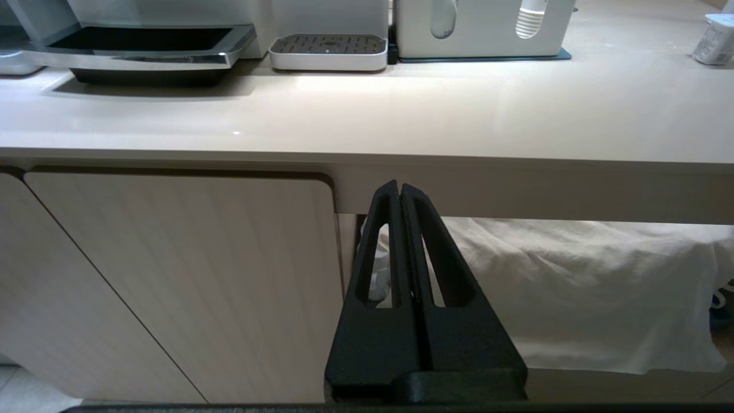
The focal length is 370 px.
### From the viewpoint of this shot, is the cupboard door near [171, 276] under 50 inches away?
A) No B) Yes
B)

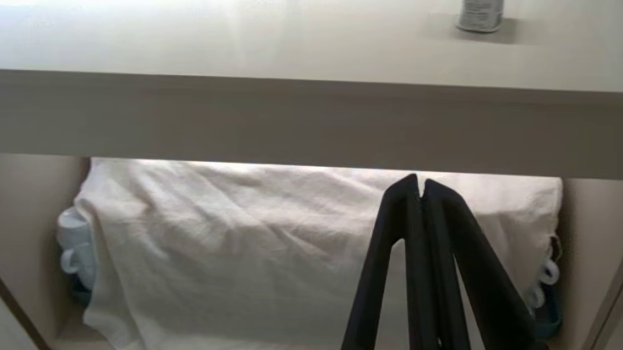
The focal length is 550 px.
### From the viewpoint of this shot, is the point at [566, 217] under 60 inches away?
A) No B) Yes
B)

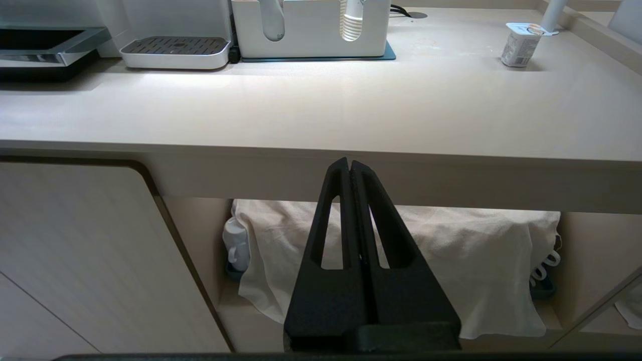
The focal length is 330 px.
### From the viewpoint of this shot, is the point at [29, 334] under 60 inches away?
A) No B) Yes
B)

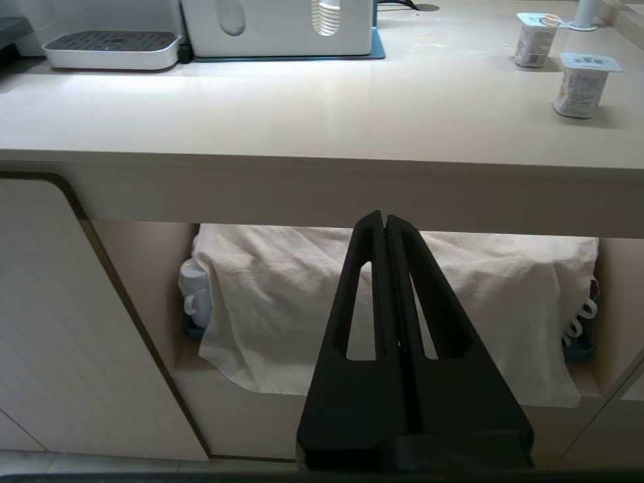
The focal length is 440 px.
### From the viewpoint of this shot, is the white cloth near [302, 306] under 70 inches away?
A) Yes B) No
A)

